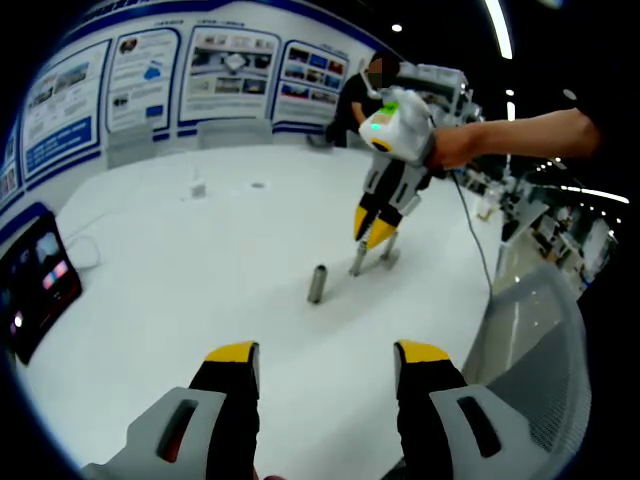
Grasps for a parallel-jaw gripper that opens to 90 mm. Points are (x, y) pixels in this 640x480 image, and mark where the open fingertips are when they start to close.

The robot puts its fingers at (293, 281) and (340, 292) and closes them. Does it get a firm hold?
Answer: Yes

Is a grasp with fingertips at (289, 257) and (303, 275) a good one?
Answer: No

